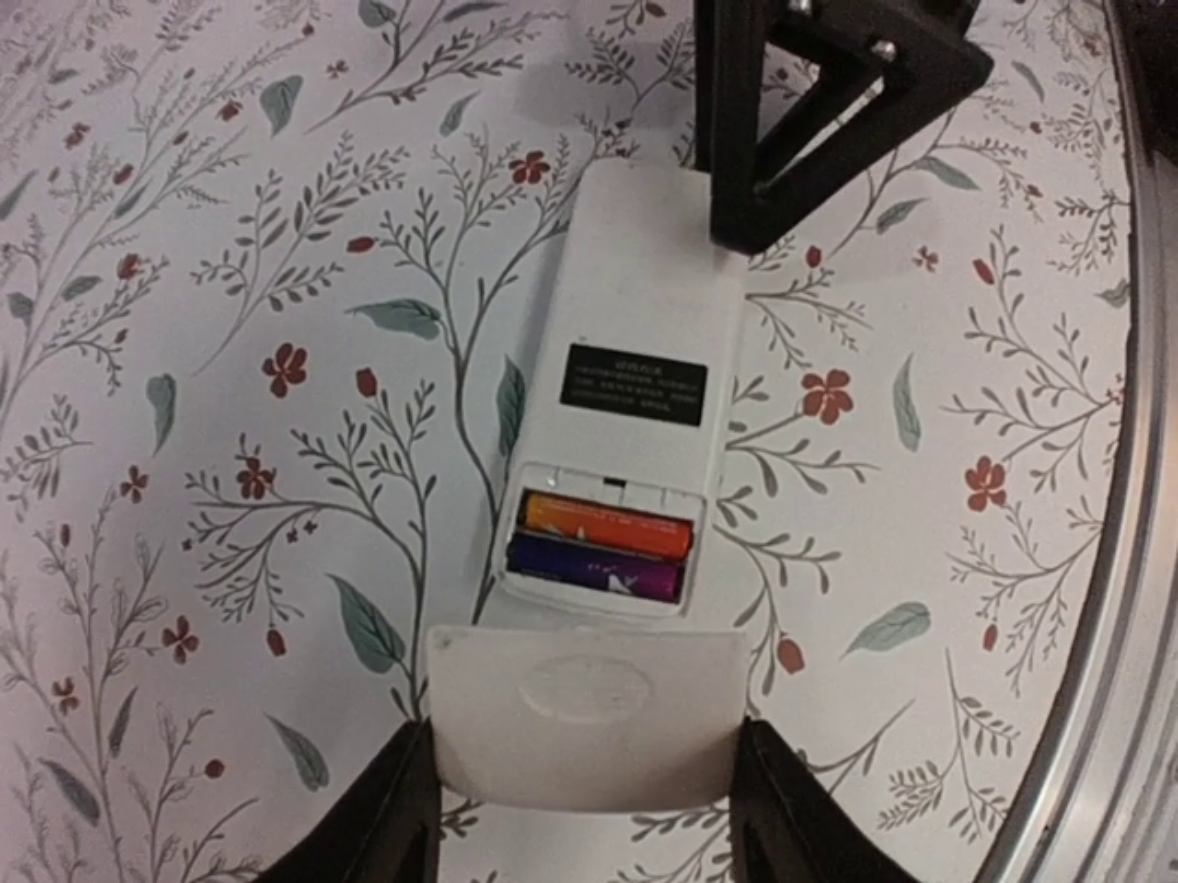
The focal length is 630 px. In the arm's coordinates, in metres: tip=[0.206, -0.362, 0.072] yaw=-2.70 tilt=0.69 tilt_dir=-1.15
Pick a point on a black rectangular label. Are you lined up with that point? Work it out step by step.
Black rectangular label: pixel (632, 385)
Spot straight below the gripper: (585, 757)
Offset right in the picture ≈ 0.013 m
Offset up in the picture ≈ 0.080 m
Picture right, in the arm's axes = (cos(yaw), sin(yaw)) = (cos(-2.70), sin(-2.70)) = (-0.904, -0.427)
Picture up, in the arm's axes = (-sin(yaw), cos(yaw)) = (0.427, -0.904)
Move = offset right × picture right + offset up × picture up = 0.013 × (-0.904, -0.427) + 0.080 × (0.427, -0.904) = (0.022, -0.078) m
Goal = tip + move = (0.206, -0.362) + (0.022, -0.078) = (0.228, -0.440) m
Distance to move = √(0.022² + (-0.078)²) = 0.081 m
Lined up (within 0.02 m)? 0.081 ≥ 0.02, so no
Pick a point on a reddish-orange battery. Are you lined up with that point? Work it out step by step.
Reddish-orange battery: pixel (591, 523)
Spot straight below the gripper: (585, 757)
Offset right in the picture ≈ 0.002 m
Offset up in the picture ≈ 0.044 m
Picture right, in the arm's axes = (cos(yaw), sin(yaw)) = (cos(-2.70), sin(-2.70)) = (-0.904, -0.427)
Picture up, in the arm's axes = (-sin(yaw), cos(yaw)) = (0.427, -0.904)
Move = offset right × picture right + offset up × picture up = 0.002 × (-0.904, -0.427) + 0.044 × (0.427, -0.904) = (0.017, -0.041) m
Goal = tip + move = (0.206, -0.362) + (0.017, -0.041) = (0.223, -0.403) m
Distance to move = √(0.017² + (-0.041)²) = 0.044 m
Lined up (within 0.02 m)? 0.044 ≥ 0.02, so no
